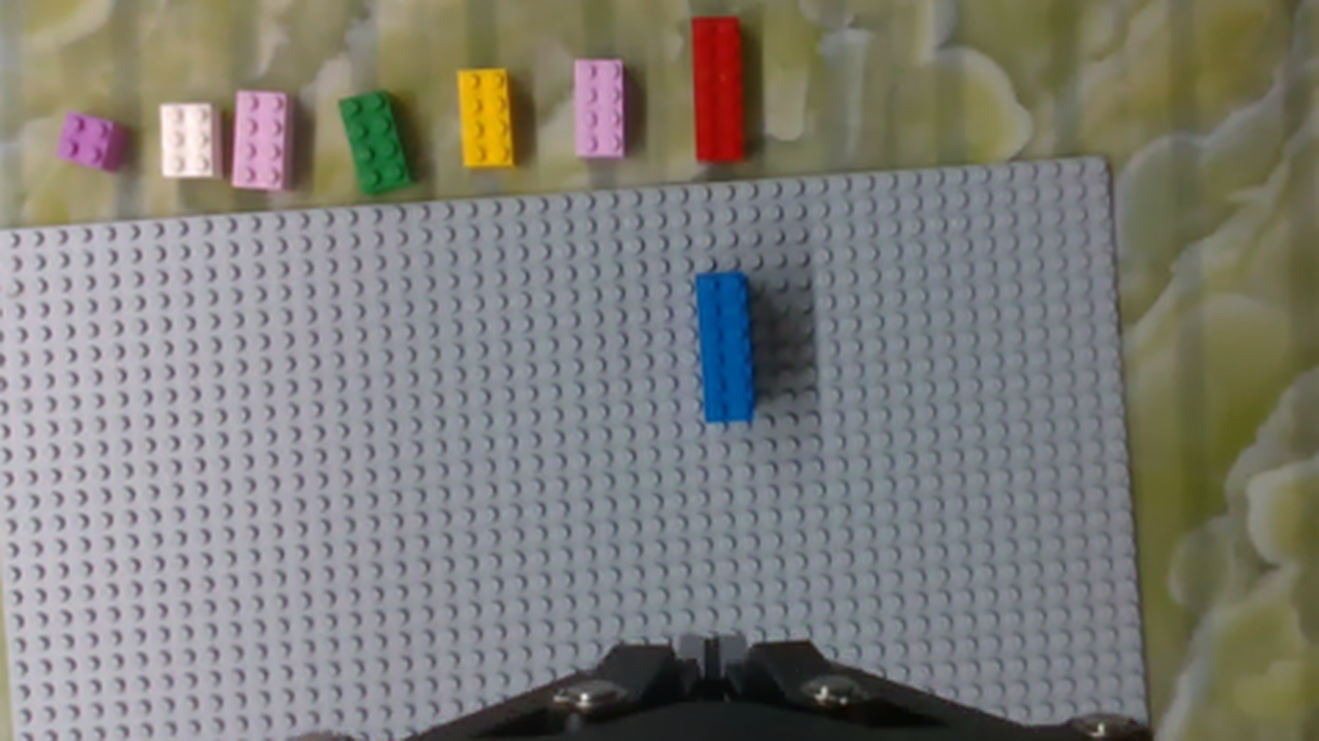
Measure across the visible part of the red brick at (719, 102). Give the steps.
Physical size ≈ 4.7 cm
Edges: (716, 17), (721, 160)
Size in the image = √((721 - 716)² + (160 - 17)²) = 143 px
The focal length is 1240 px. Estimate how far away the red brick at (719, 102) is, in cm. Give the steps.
Depth = focal length × physical size / size in the image = 1240 × 4.7 / 143 = 40.8 cm
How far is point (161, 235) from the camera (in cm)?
41.5
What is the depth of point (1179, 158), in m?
0.424
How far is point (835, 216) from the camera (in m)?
0.420
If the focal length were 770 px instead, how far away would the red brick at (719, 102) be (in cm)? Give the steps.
Depth = focal length × physical size / size in the image = 770 × 4.7 / 143 = 25.3 cm
